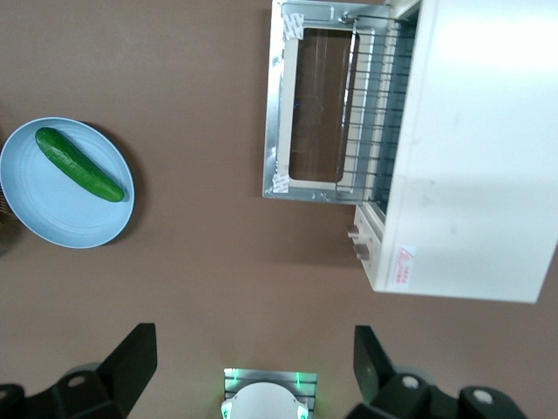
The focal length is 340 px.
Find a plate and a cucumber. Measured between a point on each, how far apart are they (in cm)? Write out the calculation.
Plate: at (64, 214), depth ≈ 59.8 cm
Cucumber: at (55, 146), depth ≈ 52.3 cm
Gap across the image ≈ 11.3 cm
Depth gap = 59.8 − 52.3 = 7.5 cm
Distance = √(gap across the image² + depth gap²) = √(11.3² + 7.5²) = 13.6 cm
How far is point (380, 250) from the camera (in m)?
0.39
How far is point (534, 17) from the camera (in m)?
0.31
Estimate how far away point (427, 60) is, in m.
0.33
